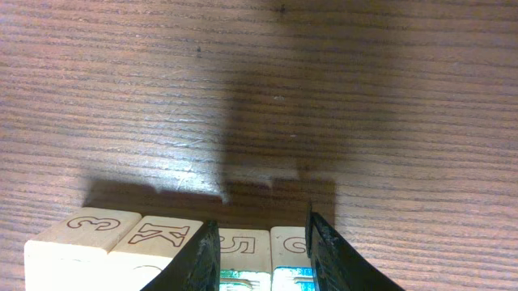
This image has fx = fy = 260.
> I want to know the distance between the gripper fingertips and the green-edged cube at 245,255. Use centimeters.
1.2 cm
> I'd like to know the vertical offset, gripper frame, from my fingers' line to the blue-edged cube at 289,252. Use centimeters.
down 1.0 cm
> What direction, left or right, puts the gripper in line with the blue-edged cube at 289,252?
right
